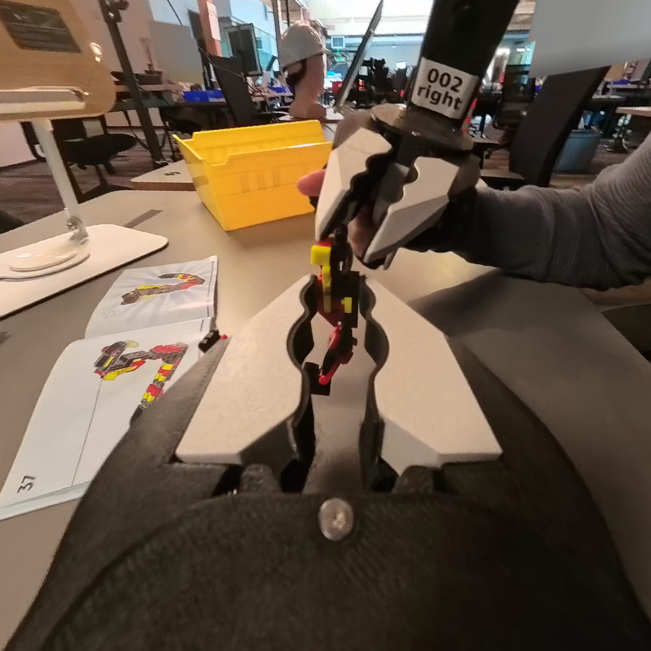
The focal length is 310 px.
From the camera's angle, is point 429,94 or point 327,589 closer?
point 327,589

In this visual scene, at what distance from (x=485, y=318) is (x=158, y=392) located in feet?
0.868

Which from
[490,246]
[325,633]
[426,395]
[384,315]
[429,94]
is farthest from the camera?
[490,246]

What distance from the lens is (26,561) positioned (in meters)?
0.149

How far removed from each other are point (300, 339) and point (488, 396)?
56 millimetres

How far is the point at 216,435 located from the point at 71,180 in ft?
8.928

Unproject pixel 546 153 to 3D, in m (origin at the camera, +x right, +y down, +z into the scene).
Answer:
(0.656, -0.515, 0.851)

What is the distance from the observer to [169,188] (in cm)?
66.3

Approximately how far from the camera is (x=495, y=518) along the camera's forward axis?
5.1cm

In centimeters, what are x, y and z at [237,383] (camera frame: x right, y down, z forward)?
(-2.2, 1.4, 8.2)

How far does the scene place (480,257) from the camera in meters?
0.313

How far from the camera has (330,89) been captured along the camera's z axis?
3065mm

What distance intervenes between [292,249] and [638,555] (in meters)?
0.379

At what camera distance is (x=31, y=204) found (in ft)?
9.087

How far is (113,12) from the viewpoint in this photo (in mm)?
627

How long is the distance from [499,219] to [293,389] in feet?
0.980

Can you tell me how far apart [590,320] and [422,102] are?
234 mm

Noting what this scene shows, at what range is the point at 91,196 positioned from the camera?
2.346 m

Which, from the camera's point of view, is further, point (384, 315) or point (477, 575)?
point (384, 315)

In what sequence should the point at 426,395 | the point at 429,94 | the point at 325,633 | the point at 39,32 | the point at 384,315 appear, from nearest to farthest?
the point at 325,633
the point at 426,395
the point at 384,315
the point at 429,94
the point at 39,32

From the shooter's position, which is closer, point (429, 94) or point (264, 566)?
point (264, 566)

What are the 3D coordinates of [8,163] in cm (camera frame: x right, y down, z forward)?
(-394.7, -204.4, 393.2)

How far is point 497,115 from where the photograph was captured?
11.687 feet
